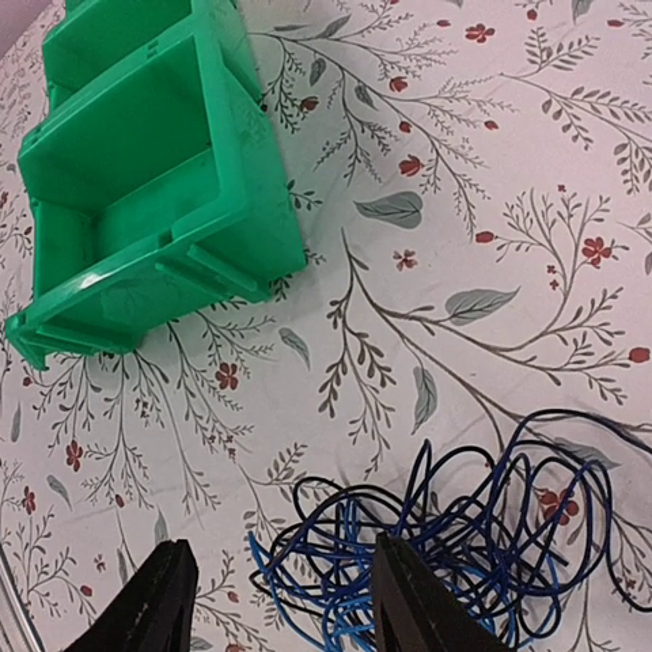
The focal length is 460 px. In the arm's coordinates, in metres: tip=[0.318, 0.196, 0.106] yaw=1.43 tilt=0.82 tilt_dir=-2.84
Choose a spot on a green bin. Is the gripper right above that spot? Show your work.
Green bin: at (163, 204)
Where the gripper would land: (381, 506)
Offset right in the picture: about -0.117 m
Offset up in the picture: about 0.172 m
Picture right, in the arm's axes = (cos(yaw), sin(yaw)) = (cos(1.43), sin(1.43)) = (0.140, 0.990)
Picture up, in the arm's axes = (-sin(yaw), cos(yaw)) = (-0.990, 0.140)
Move = offset right * picture right + offset up * picture up = -0.117 * (0.140, 0.990) + 0.172 * (-0.990, 0.140) = (-0.187, -0.092) m
New position = tip + move = (0.318, 0.196) + (-0.187, -0.092) = (0.131, 0.104) m
Length of the move = sqrt((-0.187)^2 + (-0.092)^2) = 0.208 m
Lined up (within 0.02 m)? 0.208 >= 0.02, so no
